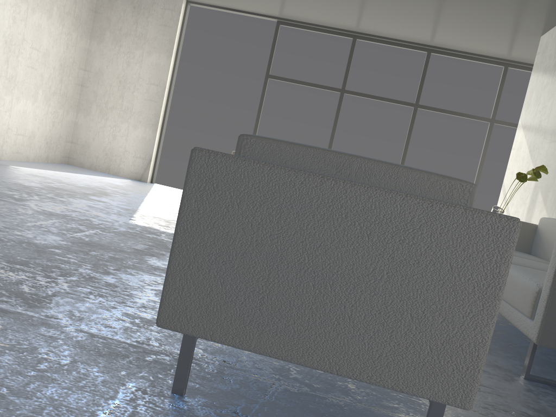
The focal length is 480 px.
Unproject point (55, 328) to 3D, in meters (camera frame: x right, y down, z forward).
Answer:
(-0.64, 0.34, 1.39)

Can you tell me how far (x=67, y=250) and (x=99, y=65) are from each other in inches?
197

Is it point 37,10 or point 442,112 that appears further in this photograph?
point 442,112

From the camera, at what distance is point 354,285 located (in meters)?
1.08

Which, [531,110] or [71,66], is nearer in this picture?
[531,110]

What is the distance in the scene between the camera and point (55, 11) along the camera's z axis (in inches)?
225

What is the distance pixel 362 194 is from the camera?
3.48ft

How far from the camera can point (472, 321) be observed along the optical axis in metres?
1.05

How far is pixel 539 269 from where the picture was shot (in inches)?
95.7

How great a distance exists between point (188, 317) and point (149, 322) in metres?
0.51

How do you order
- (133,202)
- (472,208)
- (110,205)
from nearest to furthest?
(472,208) → (110,205) → (133,202)

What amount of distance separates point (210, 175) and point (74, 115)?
6.21 metres

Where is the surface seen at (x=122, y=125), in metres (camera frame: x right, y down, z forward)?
(-2.11, -1.13, 6.54)

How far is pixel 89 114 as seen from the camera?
21.6ft

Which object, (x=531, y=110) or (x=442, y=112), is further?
(x=442, y=112)

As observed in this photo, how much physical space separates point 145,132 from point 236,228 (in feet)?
18.9

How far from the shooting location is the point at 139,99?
6.49m

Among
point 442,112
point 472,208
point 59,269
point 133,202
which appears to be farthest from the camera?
point 442,112

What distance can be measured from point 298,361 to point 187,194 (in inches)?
18.2

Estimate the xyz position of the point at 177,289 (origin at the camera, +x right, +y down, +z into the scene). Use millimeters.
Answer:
(-235, 189, 1130)

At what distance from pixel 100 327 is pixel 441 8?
468 centimetres

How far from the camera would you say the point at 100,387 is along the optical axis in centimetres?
112

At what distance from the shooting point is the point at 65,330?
1.38m
